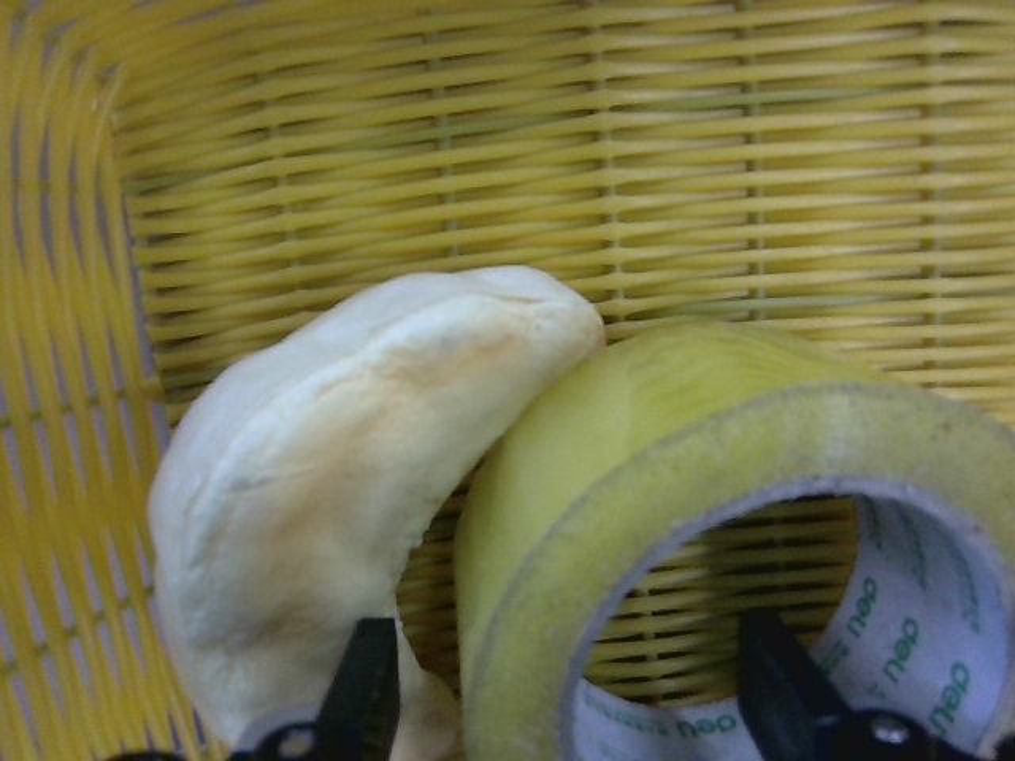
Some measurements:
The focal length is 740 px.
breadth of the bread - 49 mm
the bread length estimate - 92 mm
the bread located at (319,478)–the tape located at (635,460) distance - 56 mm
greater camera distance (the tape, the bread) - the bread
